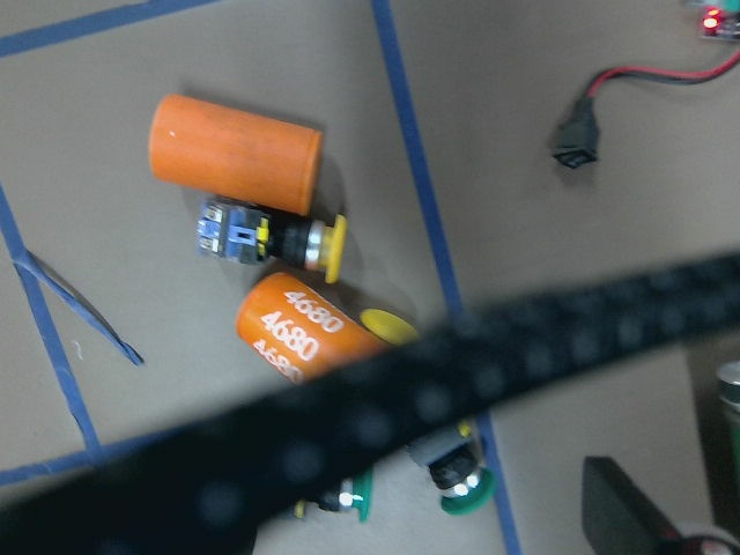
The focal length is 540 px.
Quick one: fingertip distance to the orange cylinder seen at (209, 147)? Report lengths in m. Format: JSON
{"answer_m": 0.187}
